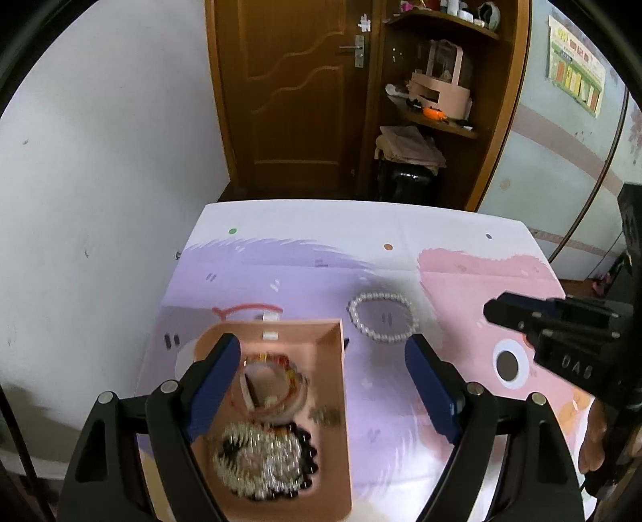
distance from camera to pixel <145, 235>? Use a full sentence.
The distance from the camera to pixel <145, 235> is 777 millimeters.

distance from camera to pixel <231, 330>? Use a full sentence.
The distance from the camera to pixel <231, 330> is 217 millimeters.

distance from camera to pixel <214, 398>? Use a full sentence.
The distance from the camera to pixel <214, 398> is 80 millimeters.

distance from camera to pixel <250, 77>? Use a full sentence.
The distance from the camera to pixel <250, 77> is 999 millimeters.

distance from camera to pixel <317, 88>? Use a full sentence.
The distance from the camera to pixel <317, 88> is 1061 millimeters.

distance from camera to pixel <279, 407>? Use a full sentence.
The distance from the camera to pixel <279, 407> is 178 millimeters.

